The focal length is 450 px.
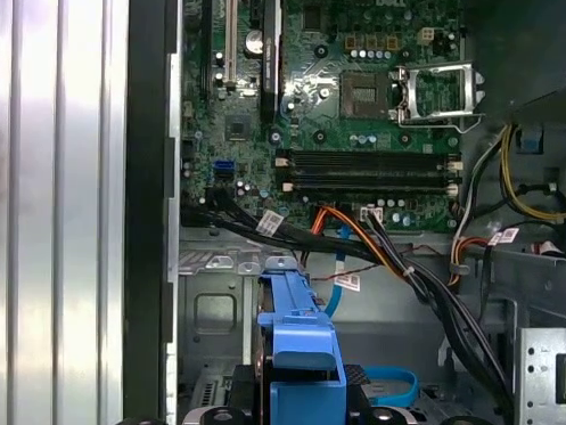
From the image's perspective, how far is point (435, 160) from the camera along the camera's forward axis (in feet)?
1.302

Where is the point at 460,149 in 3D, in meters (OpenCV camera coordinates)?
(0.161, -0.057, 0.414)

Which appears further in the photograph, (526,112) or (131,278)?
(526,112)

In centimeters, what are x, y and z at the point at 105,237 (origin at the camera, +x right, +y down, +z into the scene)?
(-15.9, 2.2, 39.9)

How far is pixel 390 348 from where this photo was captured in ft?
1.374

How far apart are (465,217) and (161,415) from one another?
0.294 meters

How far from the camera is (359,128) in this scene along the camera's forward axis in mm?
399

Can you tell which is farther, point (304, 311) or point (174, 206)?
point (174, 206)

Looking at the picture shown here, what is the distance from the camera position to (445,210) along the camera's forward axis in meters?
0.405

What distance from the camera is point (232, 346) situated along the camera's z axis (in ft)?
1.319

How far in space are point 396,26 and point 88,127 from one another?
0.288m

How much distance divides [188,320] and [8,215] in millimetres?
187

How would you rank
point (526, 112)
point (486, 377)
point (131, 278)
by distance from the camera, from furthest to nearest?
point (526, 112) > point (486, 377) > point (131, 278)

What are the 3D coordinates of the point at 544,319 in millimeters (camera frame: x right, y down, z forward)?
(165, 67, 289)

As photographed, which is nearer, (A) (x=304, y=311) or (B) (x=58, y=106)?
(A) (x=304, y=311)

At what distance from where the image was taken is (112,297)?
399mm

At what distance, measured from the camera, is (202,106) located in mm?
387

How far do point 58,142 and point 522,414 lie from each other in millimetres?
404

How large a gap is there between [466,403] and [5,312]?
411mm

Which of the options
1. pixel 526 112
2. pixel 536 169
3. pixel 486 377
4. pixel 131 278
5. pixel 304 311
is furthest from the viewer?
pixel 536 169

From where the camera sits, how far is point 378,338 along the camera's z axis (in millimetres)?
418

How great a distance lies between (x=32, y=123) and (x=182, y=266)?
239 mm

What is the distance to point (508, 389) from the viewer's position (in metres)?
0.291
